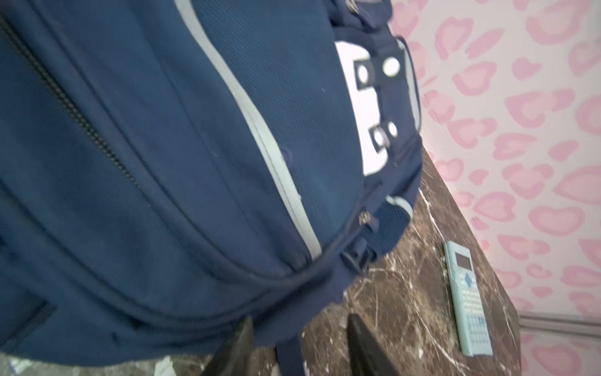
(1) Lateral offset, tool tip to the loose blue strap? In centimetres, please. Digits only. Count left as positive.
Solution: 0.9
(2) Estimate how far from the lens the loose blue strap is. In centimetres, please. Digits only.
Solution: 17.5
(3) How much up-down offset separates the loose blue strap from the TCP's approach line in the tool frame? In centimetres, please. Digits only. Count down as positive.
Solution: 10.6
